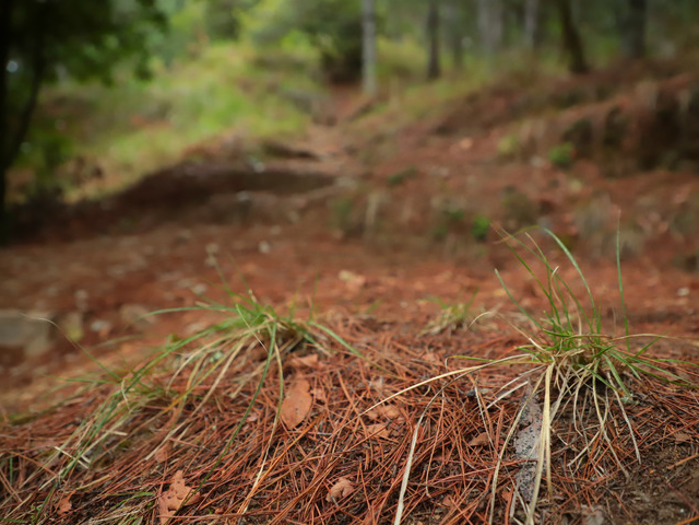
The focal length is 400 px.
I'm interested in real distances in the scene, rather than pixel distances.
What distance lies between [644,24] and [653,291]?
6881 mm

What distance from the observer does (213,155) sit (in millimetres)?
8168

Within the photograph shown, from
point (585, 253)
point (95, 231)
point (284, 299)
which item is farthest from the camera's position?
point (95, 231)

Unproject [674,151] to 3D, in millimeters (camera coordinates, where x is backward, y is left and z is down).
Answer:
(-3962, -3333, -1136)

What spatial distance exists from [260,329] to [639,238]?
323 centimetres

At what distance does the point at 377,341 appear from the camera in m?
1.40

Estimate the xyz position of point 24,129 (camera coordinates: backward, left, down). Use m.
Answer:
(-5.51, 4.41, -1.80)

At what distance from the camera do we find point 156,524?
0.90m

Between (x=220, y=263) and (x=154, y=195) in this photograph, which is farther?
(x=154, y=195)

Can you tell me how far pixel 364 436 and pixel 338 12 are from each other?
1558 cm

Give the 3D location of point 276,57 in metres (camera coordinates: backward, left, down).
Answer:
(-14.96, 2.72, -7.70)

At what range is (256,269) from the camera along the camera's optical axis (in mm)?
3257

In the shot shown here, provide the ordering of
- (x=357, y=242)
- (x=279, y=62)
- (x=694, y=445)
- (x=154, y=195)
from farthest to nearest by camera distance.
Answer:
(x=279, y=62) → (x=154, y=195) → (x=357, y=242) → (x=694, y=445)

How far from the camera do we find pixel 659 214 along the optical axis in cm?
332

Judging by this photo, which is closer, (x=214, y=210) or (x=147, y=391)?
(x=147, y=391)

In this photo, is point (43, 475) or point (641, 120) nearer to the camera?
point (43, 475)

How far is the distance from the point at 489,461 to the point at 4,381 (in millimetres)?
2680

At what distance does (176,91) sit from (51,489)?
14.4 m

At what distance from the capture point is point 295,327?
1.39 m

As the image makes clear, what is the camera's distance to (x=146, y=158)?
9.44 m

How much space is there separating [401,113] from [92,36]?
589cm

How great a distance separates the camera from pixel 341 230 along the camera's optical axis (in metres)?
4.19

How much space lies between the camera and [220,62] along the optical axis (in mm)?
14593
